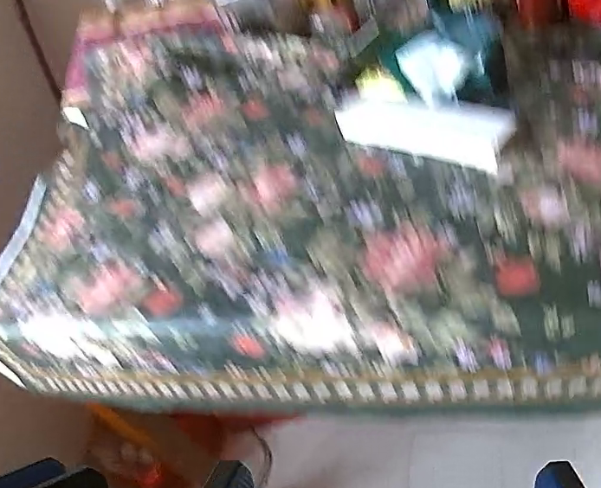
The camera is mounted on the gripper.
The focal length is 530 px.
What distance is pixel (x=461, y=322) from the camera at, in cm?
30.5
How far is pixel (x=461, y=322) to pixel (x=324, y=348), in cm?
9.4
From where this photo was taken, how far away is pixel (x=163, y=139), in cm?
62.2
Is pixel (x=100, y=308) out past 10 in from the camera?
yes
